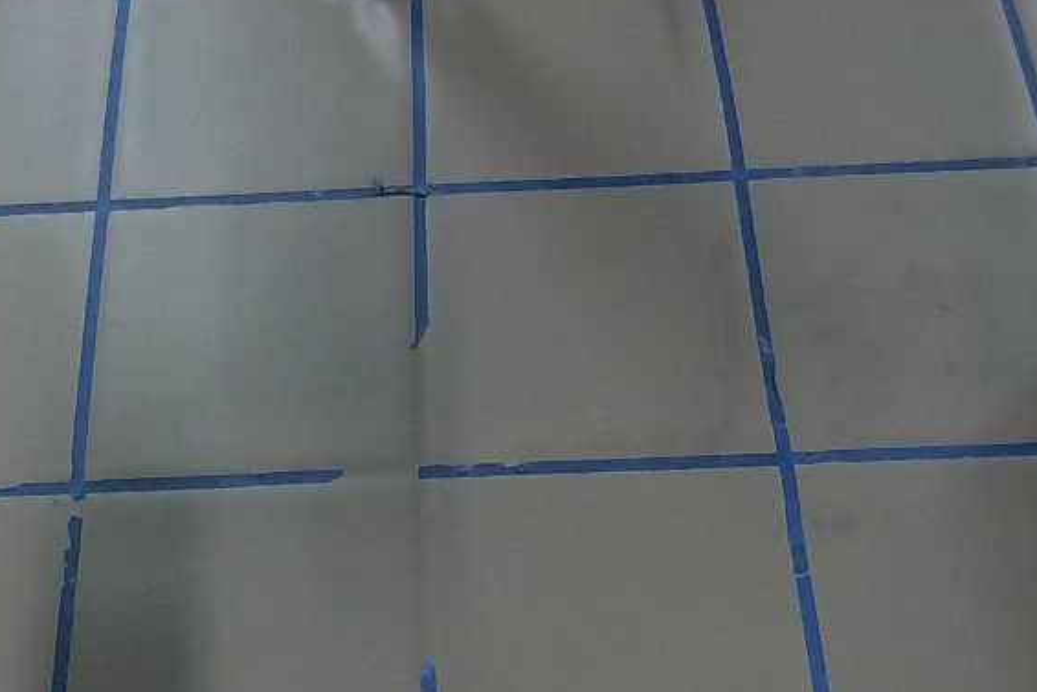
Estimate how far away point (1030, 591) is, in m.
0.83
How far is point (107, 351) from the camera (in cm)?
93.9
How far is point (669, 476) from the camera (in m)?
0.87
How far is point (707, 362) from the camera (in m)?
0.91
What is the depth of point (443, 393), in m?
0.91
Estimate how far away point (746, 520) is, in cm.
86.0
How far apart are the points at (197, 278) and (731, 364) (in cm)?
39.5
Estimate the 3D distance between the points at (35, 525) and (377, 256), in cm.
31.6
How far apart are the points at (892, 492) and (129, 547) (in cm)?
51.6
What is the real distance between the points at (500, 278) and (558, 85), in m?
0.19
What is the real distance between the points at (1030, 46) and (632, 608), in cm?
56.7
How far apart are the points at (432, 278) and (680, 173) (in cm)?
21.1
